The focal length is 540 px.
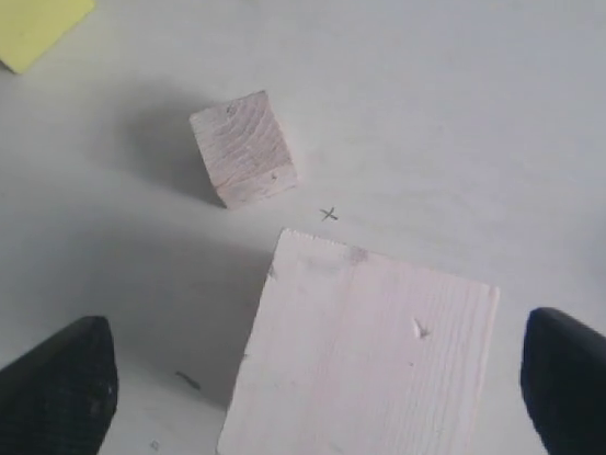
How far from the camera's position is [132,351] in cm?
27.0

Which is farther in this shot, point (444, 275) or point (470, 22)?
point (470, 22)

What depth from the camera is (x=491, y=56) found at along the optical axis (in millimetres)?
297

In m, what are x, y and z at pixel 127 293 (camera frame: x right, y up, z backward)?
(-0.088, -0.033, -0.276)

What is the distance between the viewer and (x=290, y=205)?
28.2 centimetres

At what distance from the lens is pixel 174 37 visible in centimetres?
30.6

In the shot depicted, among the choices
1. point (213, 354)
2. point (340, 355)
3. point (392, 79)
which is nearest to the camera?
point (340, 355)

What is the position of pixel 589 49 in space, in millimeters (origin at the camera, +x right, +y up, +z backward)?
(159, 99, -296)

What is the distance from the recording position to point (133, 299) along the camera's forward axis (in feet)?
0.903

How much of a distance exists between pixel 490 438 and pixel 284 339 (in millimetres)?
130

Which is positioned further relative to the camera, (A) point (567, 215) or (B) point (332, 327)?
(A) point (567, 215)

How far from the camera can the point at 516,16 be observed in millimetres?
302

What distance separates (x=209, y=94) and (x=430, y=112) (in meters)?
0.122

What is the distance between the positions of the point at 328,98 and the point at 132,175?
11.4cm

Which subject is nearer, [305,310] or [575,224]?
[305,310]

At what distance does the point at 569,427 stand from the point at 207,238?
20.5 cm

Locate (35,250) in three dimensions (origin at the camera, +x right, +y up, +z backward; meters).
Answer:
(-0.137, -0.012, -0.283)

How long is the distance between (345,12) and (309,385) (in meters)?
0.216

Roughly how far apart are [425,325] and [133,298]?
15.4 centimetres

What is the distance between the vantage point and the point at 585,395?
0.316ft

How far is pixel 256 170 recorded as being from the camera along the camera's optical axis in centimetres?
24.5

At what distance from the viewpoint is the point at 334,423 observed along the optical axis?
18.2 centimetres

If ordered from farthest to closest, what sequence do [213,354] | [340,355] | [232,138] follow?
[213,354] > [232,138] > [340,355]
